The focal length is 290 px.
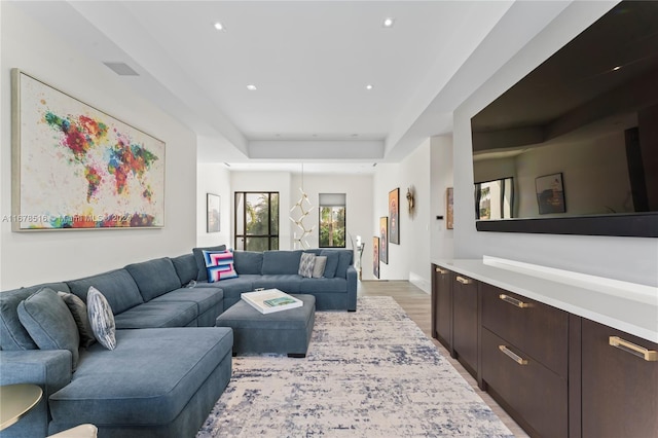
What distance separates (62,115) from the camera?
2.21 metres

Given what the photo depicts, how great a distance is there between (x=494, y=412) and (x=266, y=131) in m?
5.05

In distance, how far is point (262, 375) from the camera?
231cm

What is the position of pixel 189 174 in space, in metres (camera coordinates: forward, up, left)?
(4.48, 0.70, 2.18)

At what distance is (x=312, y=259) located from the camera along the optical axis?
4.30 meters

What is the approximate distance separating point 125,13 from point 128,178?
4.93ft

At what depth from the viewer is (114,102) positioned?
2.83 m

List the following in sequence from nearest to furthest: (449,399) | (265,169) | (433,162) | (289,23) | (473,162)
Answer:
(449,399) < (289,23) < (473,162) < (433,162) < (265,169)

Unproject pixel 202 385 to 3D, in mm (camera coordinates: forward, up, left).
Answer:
(1726, -999, 764)

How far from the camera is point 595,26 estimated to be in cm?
156

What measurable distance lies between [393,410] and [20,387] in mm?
1949

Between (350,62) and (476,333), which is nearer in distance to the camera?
(476,333)

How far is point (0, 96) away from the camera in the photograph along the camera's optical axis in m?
1.82

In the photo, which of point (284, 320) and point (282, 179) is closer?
point (284, 320)

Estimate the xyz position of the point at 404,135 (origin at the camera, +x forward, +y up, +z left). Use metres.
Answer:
(4.41, 1.29, -1.16)

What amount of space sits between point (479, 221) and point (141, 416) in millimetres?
2946

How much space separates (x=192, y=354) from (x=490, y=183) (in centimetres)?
269

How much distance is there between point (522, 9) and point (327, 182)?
7235 millimetres

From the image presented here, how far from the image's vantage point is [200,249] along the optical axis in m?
4.21

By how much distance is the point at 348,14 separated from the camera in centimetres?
229

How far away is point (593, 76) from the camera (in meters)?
1.58

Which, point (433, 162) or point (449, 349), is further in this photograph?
point (433, 162)

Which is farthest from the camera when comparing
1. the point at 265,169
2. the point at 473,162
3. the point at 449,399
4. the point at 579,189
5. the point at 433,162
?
the point at 265,169
